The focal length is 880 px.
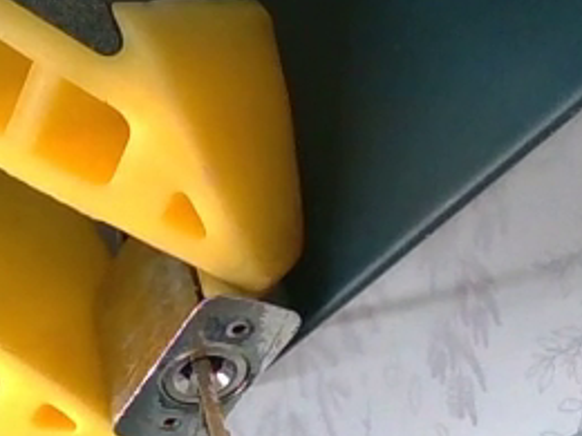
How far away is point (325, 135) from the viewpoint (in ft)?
0.388

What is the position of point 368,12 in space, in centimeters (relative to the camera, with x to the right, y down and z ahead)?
(1.0, -2.7, 11.5)

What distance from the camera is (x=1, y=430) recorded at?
0.123m

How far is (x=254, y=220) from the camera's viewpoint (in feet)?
0.352

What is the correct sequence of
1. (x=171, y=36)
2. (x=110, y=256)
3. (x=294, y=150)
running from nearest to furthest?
(x=171, y=36)
(x=294, y=150)
(x=110, y=256)

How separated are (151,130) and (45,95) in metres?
0.013

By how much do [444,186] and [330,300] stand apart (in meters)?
0.023

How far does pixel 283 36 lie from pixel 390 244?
3.8cm

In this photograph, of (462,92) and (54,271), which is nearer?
(462,92)

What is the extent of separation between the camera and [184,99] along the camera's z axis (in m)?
0.099

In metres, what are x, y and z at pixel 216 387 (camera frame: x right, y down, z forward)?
(-0.010, 0.022, 0.115)

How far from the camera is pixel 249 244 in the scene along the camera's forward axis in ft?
0.350

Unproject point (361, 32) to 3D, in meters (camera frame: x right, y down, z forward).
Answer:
(0.009, -0.025, 0.116)

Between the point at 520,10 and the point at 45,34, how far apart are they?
0.173 feet

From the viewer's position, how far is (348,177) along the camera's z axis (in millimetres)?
115

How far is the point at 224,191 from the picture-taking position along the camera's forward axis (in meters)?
0.104

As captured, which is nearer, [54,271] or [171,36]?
[171,36]

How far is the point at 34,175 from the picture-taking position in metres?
0.103

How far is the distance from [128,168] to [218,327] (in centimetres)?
2.3

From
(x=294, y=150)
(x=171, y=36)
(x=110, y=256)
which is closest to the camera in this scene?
(x=171, y=36)

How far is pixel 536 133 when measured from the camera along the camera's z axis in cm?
9.5
